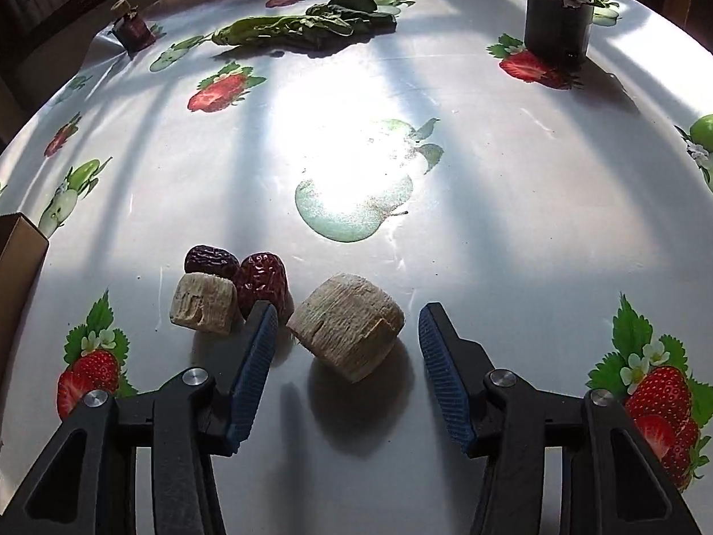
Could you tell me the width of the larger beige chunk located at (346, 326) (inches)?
1.3
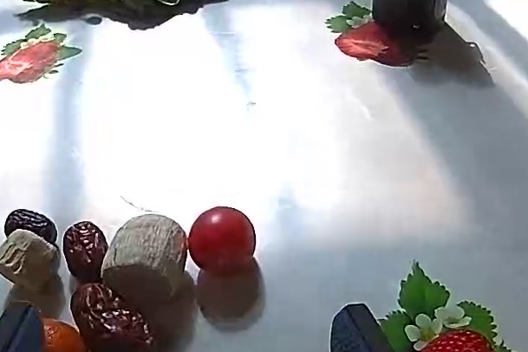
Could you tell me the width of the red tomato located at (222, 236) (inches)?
1.2
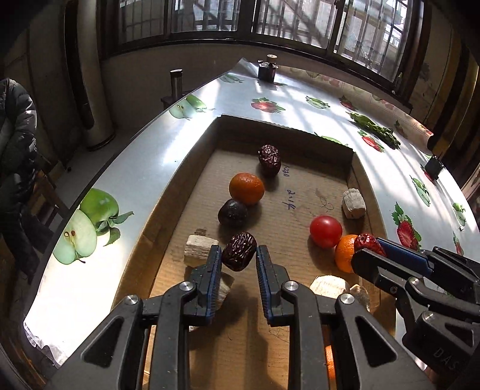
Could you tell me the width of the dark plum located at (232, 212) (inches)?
1.0
